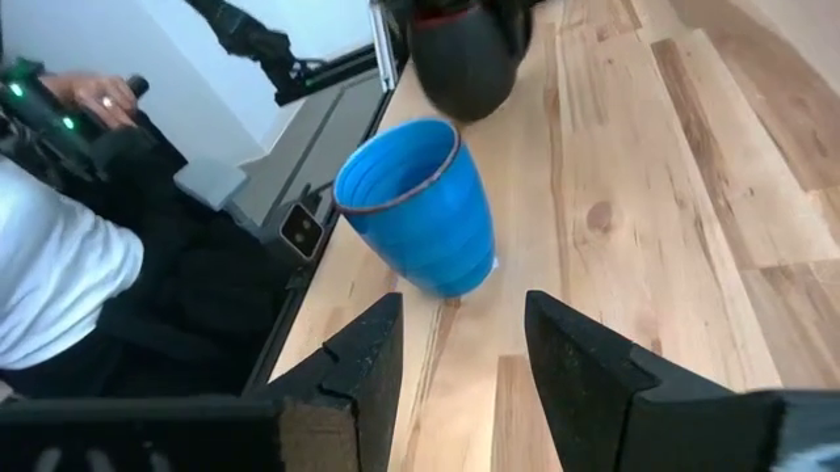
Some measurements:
Operator: What left-right shift would put the TCP in line with the blue mug at (420, 210), in mm? Number only. Positive means right.
Robot: -13
Operator: how far till the fingertips are even with the blue mug at (420, 210)
[mm] Number only.
Robot: 130
